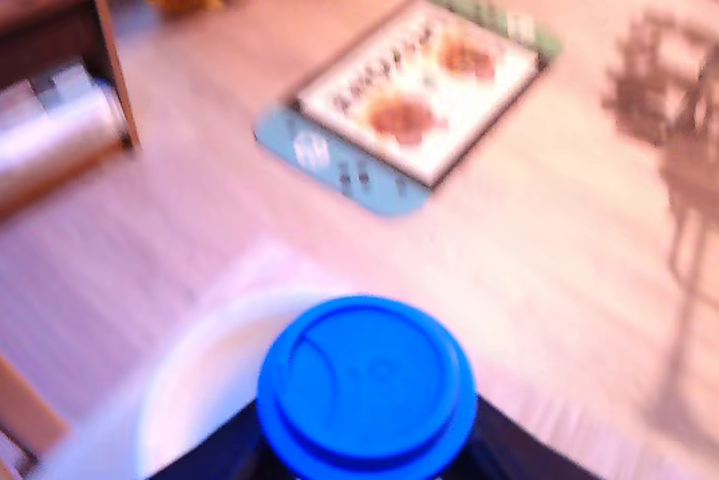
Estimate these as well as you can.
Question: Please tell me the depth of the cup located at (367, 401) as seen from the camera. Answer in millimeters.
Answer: about 95 mm

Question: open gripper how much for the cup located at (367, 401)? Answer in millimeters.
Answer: about 34 mm

